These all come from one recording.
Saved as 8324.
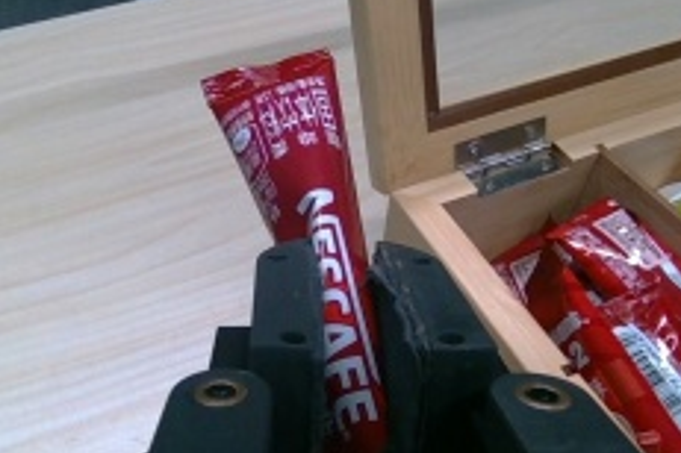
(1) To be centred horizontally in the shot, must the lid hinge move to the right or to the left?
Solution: left
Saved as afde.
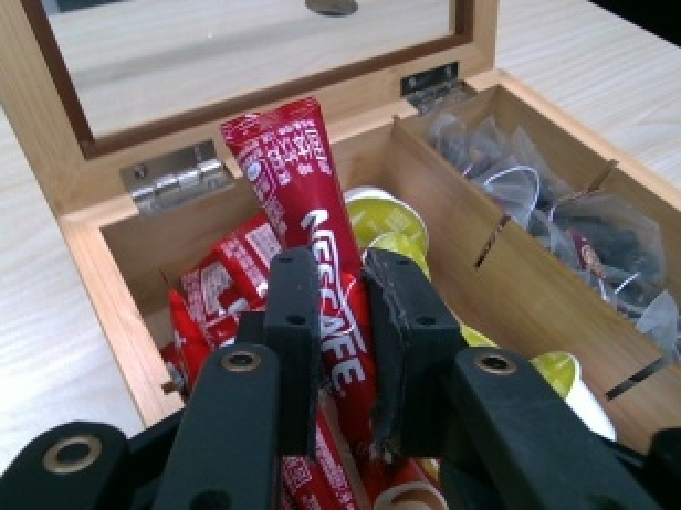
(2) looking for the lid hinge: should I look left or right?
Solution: left
